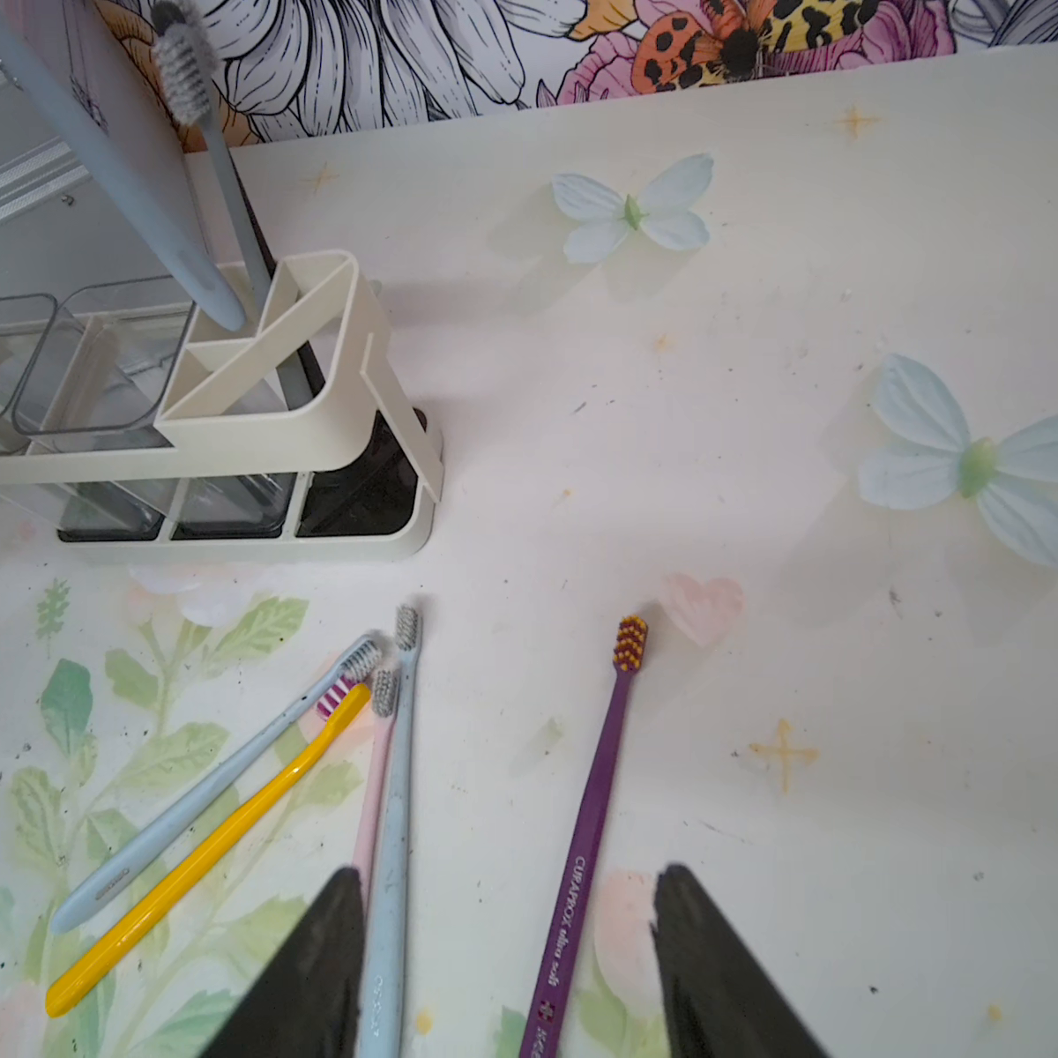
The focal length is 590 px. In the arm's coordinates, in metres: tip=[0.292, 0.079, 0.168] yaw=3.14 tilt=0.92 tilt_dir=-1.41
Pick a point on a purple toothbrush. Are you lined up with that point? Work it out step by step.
Purple toothbrush: pixel (549, 1004)
Spot straight below the gripper: (594, 868)
Offset right in the picture ≈ -0.018 m
Offset up in the picture ≈ -0.043 m
Picture right, in the arm's axes = (cos(yaw), sin(yaw)) = (cos(3.14), sin(3.14)) = (-1.000, 0.002)
Picture up, in the arm's axes = (-sin(yaw), cos(yaw)) = (-0.002, -1.000)
Move = offset right × picture right + offset up × picture up = -0.018 × (-1.000, 0.002) + (-0.043) × (-0.002, -1.000) = (0.018, 0.043) m
New position = tip + move = (0.292, 0.079) + (0.018, 0.043) = (0.310, 0.122) m
Distance to move = √(0.018² + 0.043²) = 0.047 m
Lined up (within 0.02 m)? 0.047 ≥ 0.02, so no
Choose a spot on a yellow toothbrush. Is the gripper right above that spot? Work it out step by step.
Yellow toothbrush: pixel (73, 986)
Spot straight below the gripper: (594, 868)
Offset right in the picture ≈ -0.226 m
Offset up in the picture ≈ -0.046 m
Picture right, in the arm's axes = (cos(yaw), sin(yaw)) = (cos(3.14), sin(3.14)) = (-1.000, 0.002)
Picture up, in the arm's axes = (-sin(yaw), cos(yaw)) = (-0.002, -1.000)
Move = offset right × picture right + offset up × picture up = -0.226 × (-1.000, 0.002) + (-0.046) × (-0.002, -1.000) = (0.226, 0.046) m
New position = tip + move = (0.292, 0.079) + (0.226, 0.046) = (0.518, 0.125) m
Distance to move = √(0.226² + 0.046²) = 0.231 m
Lined up (within 0.02 m)? 0.231 ≥ 0.02, so no
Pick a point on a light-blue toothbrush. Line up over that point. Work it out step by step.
Light-blue toothbrush: pixel (149, 843)
Spot straight below the gripper: (594, 868)
Offset right in the picture ≈ -0.205 m
Offset up in the picture ≈ 0.007 m
Picture right, in the arm's axes = (cos(yaw), sin(yaw)) = (cos(3.14), sin(3.14)) = (-1.000, 0.002)
Picture up, in the arm's axes = (-sin(yaw), cos(yaw)) = (-0.002, -1.000)
Move = offset right × picture right + offset up × picture up = -0.205 × (-1.000, 0.002) + 0.007 × (-0.002, -1.000) = (0.205, -0.007) m
New position = tip + move = (0.292, 0.079) + (0.205, -0.007) = (0.497, 0.072) m
Distance to move = √(0.205² + (-0.007)²) = 0.205 m
Lined up to begin with (within 0.02 m)? 0.205 ≥ 0.02, so no
